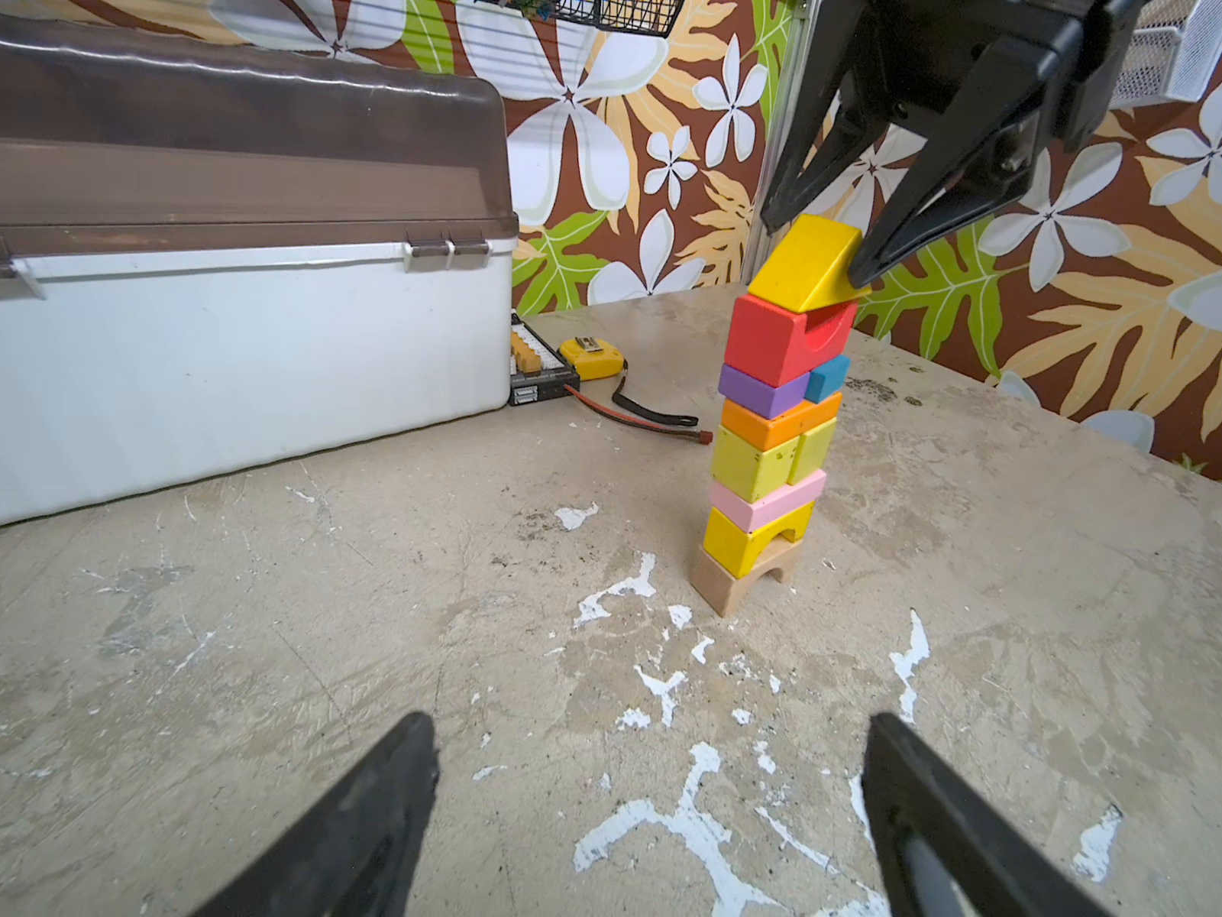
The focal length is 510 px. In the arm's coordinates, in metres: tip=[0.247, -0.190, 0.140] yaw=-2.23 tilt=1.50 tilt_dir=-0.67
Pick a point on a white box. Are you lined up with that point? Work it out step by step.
White box: pixel (197, 358)
Where the gripper would land if lowered straight down: below the picture
Error right in the picture ≈ -0.245 m
Error up in the picture ≈ 0.220 m
Picture right, in the arm's axes = (cos(yaw), sin(yaw)) = (cos(-2.23), sin(-2.23)) = (-0.612, -0.790)
Picture up, in the arm's axes = (-sin(yaw), cos(yaw)) = (0.790, -0.612)
Move = error right · picture right + error up · picture up = -0.245 · (-0.612, -0.790) + 0.220 · (0.790, -0.612) = (0.324, 0.059) m
New position = tip + move = (0.247, -0.190) + (0.324, 0.059) = (0.571, -0.131) m
Length of the move = √(0.324² + 0.059²) = 0.329 m
Lined up (within 0.02 m)? 0.329 ≥ 0.02, so no
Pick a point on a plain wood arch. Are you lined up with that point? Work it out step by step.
Plain wood arch: pixel (733, 588)
Where the gripper would land if lowered straight down: below the picture
Error right in the picture ≈ 0.061 m
Error up in the picture ≈ 0.150 m
Picture right, in the arm's axes = (cos(yaw), sin(yaw)) = (cos(-2.23), sin(-2.23)) = (-0.612, -0.790)
Picture up, in the arm's axes = (-sin(yaw), cos(yaw)) = (0.790, -0.612)
Move = error right · picture right + error up · picture up = 0.061 · (-0.612, -0.790) + 0.150 · (0.790, -0.612) = (0.081, -0.140) m
New position = tip + move = (0.247, -0.190) + (0.081, -0.140) = (0.328, -0.330) m
Length of the move = √(0.081² + (-0.140)²) = 0.162 m
Lined up (within 0.02 m)? 0.162 ≥ 0.02, so no
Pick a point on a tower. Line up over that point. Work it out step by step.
Tower: pixel (774, 452)
Where the gripper would land if lowered straight down: below the picture
Error right in the picture ≈ 0.064 m
Error up in the picture ≈ 0.152 m
Picture right, in the arm's axes = (cos(yaw), sin(yaw)) = (cos(-2.23), sin(-2.23)) = (-0.612, -0.790)
Picture up, in the arm's axes = (-sin(yaw), cos(yaw)) = (0.790, -0.612)
Move = error right · picture right + error up · picture up = 0.064 · (-0.612, -0.790) + 0.152 · (0.790, -0.612) = (0.081, -0.144) m
New position = tip + move = (0.247, -0.190) + (0.081, -0.144) = (0.328, -0.334) m
Length of the move = √(0.081² + (-0.144)²) = 0.165 m
Lined up to begin with (within 0.02 m)? 0.165 ≥ 0.02, so no
